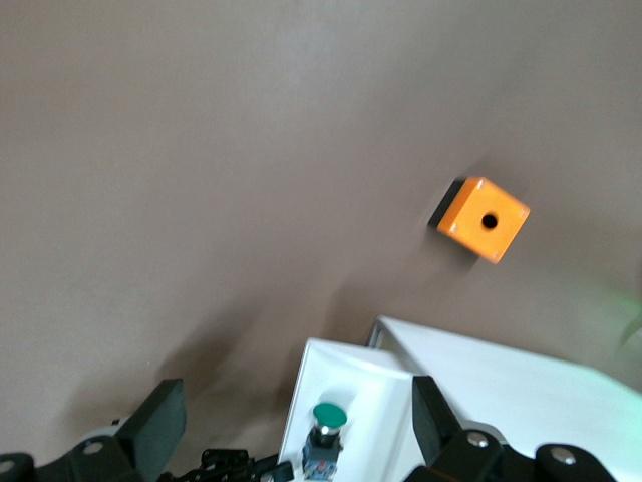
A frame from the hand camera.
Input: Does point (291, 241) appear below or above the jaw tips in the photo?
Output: above
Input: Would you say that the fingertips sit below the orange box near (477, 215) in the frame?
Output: yes
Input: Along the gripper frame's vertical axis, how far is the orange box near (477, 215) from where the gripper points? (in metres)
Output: up: 0.058
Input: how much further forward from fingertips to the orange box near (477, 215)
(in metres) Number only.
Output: 0.291
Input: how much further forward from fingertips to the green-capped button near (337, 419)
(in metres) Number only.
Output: 0.225
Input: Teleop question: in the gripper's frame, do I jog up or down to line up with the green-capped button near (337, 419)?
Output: down
